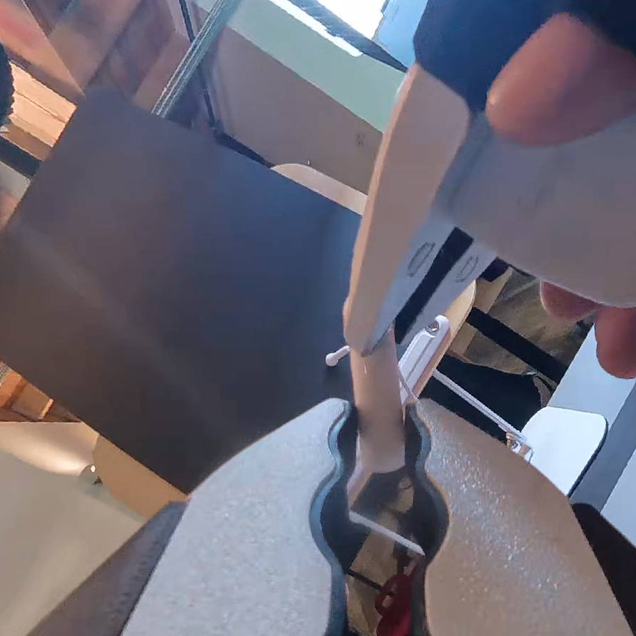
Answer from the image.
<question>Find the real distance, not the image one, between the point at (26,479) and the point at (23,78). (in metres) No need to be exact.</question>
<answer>2.89 m</answer>
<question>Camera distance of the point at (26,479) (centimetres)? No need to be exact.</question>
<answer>447 cm</answer>
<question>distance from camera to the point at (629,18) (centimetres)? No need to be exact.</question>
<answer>8 cm</answer>
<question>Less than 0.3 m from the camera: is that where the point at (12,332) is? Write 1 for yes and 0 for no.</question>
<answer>0</answer>
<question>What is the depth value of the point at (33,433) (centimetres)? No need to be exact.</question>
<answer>502 cm</answer>
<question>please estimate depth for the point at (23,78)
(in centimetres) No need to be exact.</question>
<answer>291 cm</answer>
